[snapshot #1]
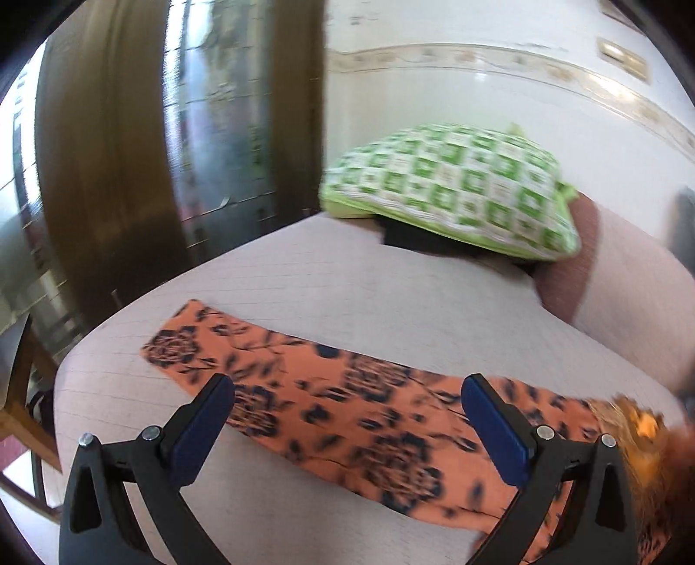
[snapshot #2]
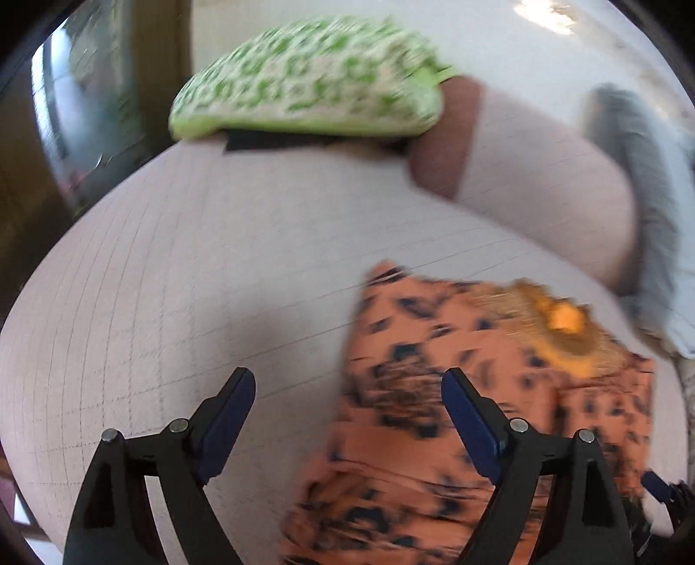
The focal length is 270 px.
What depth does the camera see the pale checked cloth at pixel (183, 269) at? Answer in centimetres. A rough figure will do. 26
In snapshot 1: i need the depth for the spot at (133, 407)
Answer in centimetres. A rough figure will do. 21
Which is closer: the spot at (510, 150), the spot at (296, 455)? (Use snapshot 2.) spot at (296, 455)
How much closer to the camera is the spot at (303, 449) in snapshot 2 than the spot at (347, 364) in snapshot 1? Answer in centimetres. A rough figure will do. 11
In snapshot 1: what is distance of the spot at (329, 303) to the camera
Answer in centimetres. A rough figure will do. 39
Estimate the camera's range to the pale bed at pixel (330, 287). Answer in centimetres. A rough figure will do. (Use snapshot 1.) 43
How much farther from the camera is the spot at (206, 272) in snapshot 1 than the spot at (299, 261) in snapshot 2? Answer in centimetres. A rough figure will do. 16
